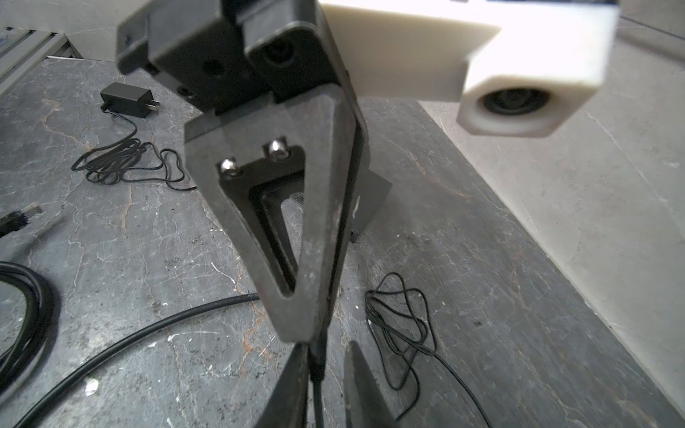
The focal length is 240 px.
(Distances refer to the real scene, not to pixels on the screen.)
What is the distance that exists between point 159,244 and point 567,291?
485 millimetres

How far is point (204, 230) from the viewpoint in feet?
0.854

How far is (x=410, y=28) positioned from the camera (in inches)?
2.90

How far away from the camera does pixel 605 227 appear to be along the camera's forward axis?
31.1cm

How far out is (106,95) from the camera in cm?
32.9

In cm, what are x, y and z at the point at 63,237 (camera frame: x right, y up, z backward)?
(-25.0, -2.0, -22.7)

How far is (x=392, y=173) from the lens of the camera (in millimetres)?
388

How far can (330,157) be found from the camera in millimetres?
79

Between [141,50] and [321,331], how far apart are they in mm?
108

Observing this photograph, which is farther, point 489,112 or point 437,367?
point 437,367

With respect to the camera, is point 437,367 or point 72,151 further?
point 72,151

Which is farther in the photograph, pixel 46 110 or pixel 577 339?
pixel 46 110

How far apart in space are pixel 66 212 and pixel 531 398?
1.573 ft

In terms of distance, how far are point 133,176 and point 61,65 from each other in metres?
0.298

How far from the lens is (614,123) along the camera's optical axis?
0.983ft

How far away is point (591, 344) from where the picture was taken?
0.268 meters

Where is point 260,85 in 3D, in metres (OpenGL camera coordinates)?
(-0.023, 0.041, -0.082)

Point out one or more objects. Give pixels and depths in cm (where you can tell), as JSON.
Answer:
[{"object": "tangled thin cord", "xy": [400, 322]}, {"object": "thin lead", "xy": [316, 365], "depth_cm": 9.6}]
